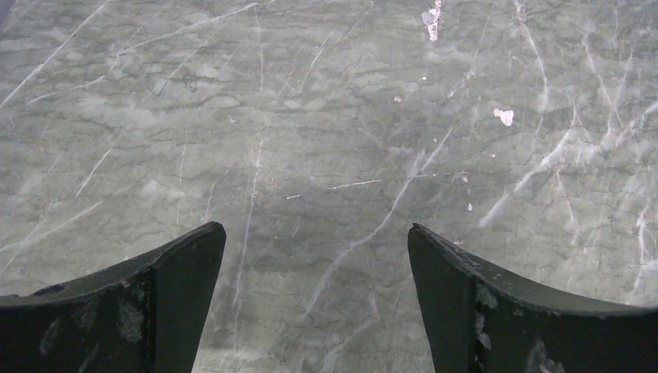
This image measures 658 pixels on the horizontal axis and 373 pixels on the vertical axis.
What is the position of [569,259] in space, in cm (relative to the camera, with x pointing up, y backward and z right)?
(-3.6, -17.0, 12.4)

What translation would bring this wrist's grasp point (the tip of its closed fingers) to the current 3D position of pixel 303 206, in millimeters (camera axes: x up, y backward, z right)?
(8, -30, -7)

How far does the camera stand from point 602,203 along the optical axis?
179 mm

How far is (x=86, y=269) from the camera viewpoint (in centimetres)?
16.9

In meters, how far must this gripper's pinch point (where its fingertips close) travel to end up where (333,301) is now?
0.042

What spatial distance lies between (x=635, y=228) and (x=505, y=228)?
0.069 meters

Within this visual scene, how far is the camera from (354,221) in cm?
17.6

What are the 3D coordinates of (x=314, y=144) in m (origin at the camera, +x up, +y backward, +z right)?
(0.025, -0.190, -0.008)

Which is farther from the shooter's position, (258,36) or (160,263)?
(258,36)

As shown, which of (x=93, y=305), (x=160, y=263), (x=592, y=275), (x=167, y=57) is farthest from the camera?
(x=167, y=57)

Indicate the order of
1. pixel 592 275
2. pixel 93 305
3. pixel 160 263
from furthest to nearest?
1. pixel 592 275
2. pixel 160 263
3. pixel 93 305

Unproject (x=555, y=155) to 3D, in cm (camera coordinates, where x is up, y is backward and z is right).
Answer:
(1.9, -18.8, 12.8)

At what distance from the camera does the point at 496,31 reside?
0.214 m

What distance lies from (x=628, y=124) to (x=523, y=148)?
6.6cm

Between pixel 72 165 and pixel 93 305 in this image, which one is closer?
pixel 93 305

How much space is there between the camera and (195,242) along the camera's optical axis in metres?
0.117

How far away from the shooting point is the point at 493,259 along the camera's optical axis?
17.0 centimetres

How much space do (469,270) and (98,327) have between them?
0.088m

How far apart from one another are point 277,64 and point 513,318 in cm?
18.7

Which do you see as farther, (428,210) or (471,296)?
(428,210)

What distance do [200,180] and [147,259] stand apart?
0.092 meters

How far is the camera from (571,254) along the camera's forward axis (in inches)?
6.73

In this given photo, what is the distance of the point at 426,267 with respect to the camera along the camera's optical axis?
12.2 cm

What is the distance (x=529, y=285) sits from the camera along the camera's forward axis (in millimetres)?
80

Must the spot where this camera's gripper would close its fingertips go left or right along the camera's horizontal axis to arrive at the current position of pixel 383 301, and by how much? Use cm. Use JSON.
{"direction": "right", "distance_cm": 3.3}

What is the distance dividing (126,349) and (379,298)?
114 mm

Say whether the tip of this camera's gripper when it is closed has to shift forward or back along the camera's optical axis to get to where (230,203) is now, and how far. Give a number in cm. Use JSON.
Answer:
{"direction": "forward", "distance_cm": 3.0}
